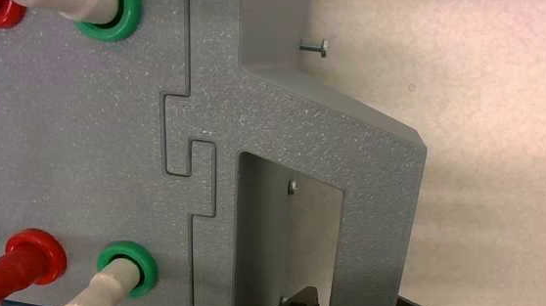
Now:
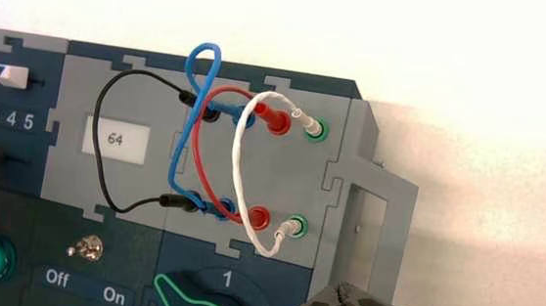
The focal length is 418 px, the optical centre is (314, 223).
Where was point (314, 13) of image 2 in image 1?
out of view
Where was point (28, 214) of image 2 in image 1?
out of view
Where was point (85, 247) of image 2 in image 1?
out of view
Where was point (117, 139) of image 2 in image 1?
out of view
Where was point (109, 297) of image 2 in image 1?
out of view
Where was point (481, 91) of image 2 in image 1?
out of view
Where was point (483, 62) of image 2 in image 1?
out of view
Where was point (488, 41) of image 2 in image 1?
out of view
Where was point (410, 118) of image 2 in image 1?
out of view
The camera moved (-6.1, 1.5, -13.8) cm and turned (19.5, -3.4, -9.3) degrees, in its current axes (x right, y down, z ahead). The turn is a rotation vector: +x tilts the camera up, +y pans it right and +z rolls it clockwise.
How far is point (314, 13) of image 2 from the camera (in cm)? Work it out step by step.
Same point in image 1: out of view, so can't triangulate
Depth ≈ 32.9 cm
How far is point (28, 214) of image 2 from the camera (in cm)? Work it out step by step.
Same point in image 1: out of view, so can't triangulate
Depth ≈ 29.1 cm
